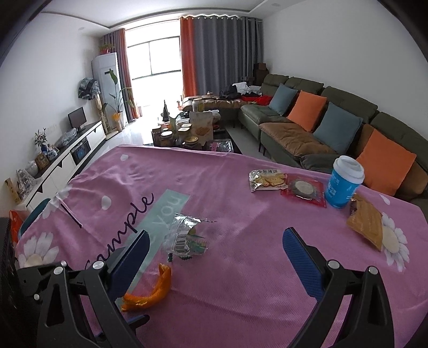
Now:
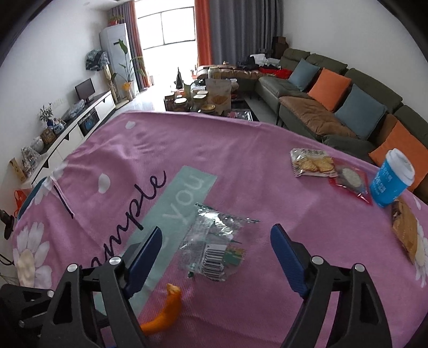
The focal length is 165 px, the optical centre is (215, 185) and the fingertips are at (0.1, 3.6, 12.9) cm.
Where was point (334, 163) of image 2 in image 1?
[287, 178]
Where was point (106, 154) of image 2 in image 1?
[107, 180]
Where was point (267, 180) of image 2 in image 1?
[228, 195]
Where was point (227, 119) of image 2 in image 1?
[202, 151]
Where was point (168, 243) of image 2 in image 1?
[155, 240]
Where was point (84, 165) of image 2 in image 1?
[87, 188]
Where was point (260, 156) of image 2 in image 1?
[223, 178]
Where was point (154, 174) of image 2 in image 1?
[145, 195]
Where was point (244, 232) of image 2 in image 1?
[207, 231]
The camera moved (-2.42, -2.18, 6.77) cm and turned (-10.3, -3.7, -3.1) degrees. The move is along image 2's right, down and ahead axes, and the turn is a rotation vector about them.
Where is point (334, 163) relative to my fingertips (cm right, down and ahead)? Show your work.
Match in image 1: (287, 178)
Lens distortion: too large to triangulate
Depth ≈ 19.4 cm
Right of the camera ≈ 17.4 cm
Down from the camera ≈ -3.2 cm
From the fingertips = (right, down, depth) - fingertips = (17.4, -3.2, 19.4) - (0.1, 3.6, 12.9) = (17.3, -6.8, 6.5) cm
Is that point where the fingertips would close? no
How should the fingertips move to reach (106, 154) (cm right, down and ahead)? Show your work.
Match in image 1: (107, 180)
Lens distortion: too large to triangulate
Depth ≈ 22.7 cm
Right of the camera ≈ -18.2 cm
Down from the camera ≈ -5.2 cm
From the fingertips = (right, down, depth) - fingertips = (-18.2, -5.2, 22.7) - (0.1, 3.6, 12.9) = (-18.3, -8.8, 9.8) cm
Is that point where the fingertips would close? no
